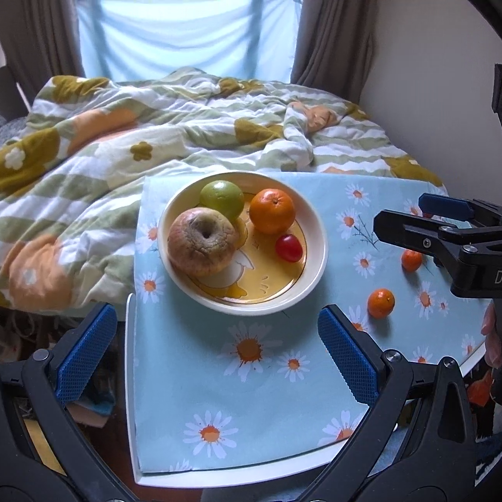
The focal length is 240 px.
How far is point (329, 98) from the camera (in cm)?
101.8
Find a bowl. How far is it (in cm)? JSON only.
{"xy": [257, 285], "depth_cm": 26.2}
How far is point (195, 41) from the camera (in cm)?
105.0
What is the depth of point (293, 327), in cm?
24.1
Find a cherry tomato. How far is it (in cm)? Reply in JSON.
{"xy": [289, 250], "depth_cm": 26.5}
